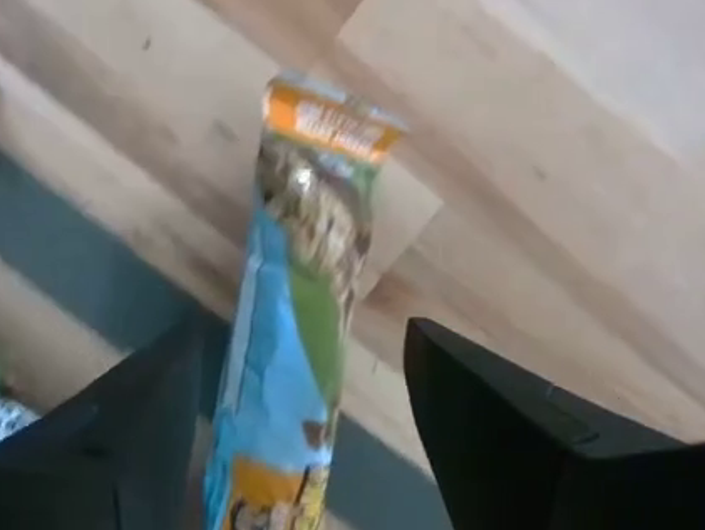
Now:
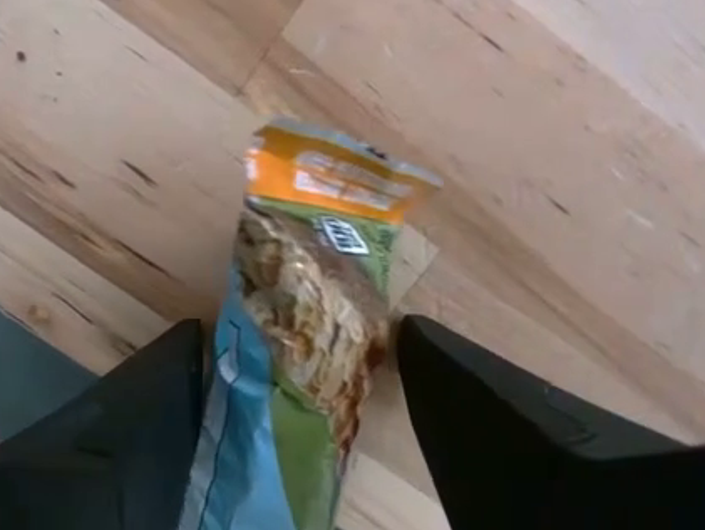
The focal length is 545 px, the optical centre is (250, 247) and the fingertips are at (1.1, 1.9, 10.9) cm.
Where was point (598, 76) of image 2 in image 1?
[563, 76]
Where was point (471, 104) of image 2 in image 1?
[472, 93]
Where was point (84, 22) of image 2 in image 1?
[194, 21]
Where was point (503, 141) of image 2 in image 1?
[495, 121]
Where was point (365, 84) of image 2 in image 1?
[395, 76]
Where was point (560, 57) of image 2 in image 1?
[535, 60]
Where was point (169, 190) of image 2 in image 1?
[246, 144]
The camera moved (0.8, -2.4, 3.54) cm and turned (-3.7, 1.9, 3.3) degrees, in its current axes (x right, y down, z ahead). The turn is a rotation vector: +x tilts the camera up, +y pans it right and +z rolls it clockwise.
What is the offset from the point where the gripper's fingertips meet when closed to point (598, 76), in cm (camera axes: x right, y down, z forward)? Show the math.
Match in image 1: (563, 76)
Lens distortion: small
With the camera's turn undone = (563, 76) rotated by (3.7, -1.9, -3.3) degrees = (535, 23)
Shift in x = 535 - 598 = -63 px
Pixels from centre = 535 - 250 = 285 px
Depth = (focal length × move right - pixels from centre × move ahead) / shift = (545 × 0.8 - 285 × 3.54) / (-63) = (436 - 1008.9) / (-63) = -572.9 / (-63) = 9.1 cm
Right of the camera = (x - centre x) × depth / focal length = (598 - 250) × 9.1 / 545 = 5.8 cm
Down from the camera = (y - centre y) × depth / focal length = (76 - 247) × 9.1 / 545 = -2.9 cm
From the fingertips = (right, down, depth) - fingertips = (5.8, -2.9, 9.1) - (1.1, 1.9, 10.9) = (4.7, -4.8, -1.8) cm
Would the fingertips close on that exact spot? no
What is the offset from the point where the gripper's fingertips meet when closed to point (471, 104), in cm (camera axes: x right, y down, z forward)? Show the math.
Match in image 1: (472, 93)
Lens distortion: small
With the camera's turn undone = (472, 93) rotated by (3.7, -1.9, -3.3) degrees = (445, 44)
Shift in y = 44 - 104 = -60 px
Pixels from centre = 44 - 247 = -203 px
Depth = (focal length × move down - pixels from centre × move ahead) / shift = (545 × (-2.4) - (-203) × 3.54) / (-60) = (-1308 - (-718.62)) / (-60) = -589.38 / (-60) = 9.8 cm
Right of the camera = (x - centre x) × depth / focal length = (471 - 250) × 9.8 / 545 = 4.0 cm
Down from the camera = (y - centre y) × depth / focal length = (104 - 247) × 9.8 / 545 = -2.6 cm
From the fingertips = (right, down, depth) - fingertips = (4.0, -2.6, 9.8) - (1.1, 1.9, 10.9) = (2.9, -4.5, -1.1) cm
Would the fingertips close on that exact spot? no
